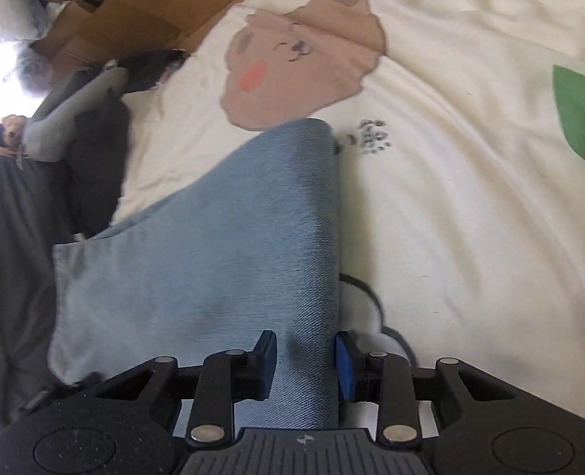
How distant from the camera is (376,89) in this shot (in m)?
0.191

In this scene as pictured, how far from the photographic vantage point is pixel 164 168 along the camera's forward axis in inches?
15.55

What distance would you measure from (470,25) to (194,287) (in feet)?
0.830

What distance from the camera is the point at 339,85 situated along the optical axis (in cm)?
21.4

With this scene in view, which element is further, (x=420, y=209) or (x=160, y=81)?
(x=160, y=81)

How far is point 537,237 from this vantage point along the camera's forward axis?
109 mm

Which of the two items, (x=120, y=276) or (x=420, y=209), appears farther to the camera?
(x=120, y=276)

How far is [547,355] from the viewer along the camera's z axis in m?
0.096

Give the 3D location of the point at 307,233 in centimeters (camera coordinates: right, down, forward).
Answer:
(0.7, -0.2, 15.0)

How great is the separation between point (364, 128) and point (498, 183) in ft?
0.303

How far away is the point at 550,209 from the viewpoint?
0.348 ft

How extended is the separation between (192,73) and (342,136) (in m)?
0.327

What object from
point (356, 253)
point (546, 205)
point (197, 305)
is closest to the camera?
point (546, 205)

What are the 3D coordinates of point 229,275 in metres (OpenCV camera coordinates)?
(-0.037, 0.022, 0.190)

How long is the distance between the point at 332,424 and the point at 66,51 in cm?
83.5

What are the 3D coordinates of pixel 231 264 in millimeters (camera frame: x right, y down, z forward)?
(-36, 15, 190)

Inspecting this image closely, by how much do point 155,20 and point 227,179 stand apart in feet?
1.831

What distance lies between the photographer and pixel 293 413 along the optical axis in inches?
5.18

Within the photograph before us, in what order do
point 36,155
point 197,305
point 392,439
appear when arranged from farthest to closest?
point 36,155
point 197,305
point 392,439

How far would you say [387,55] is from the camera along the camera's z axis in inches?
7.64

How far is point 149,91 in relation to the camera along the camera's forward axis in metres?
0.494

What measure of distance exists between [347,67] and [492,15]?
11.0 cm

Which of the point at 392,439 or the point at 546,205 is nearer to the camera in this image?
the point at 392,439
